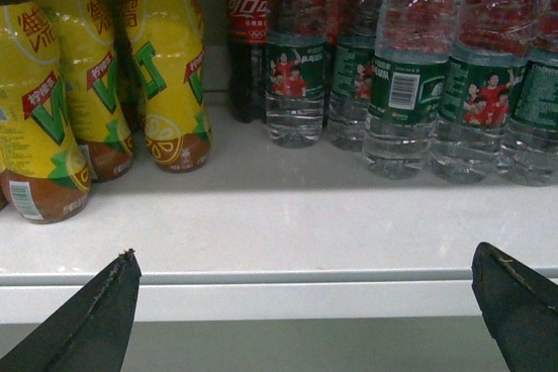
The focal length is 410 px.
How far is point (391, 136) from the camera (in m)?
0.383
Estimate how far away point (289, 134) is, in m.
0.454
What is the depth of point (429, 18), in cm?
33.2
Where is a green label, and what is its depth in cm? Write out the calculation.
Position in the image: (406, 90)
Opposite edges: (372, 89), (440, 94)
Apparent size = √((440 − 372)² + (94 − 89)²) = 68 px
Physical size ≈ 5.8 cm
Depth = focal length × physical size / apparent size = 410 × 5.8 / 68 = 35.0 cm
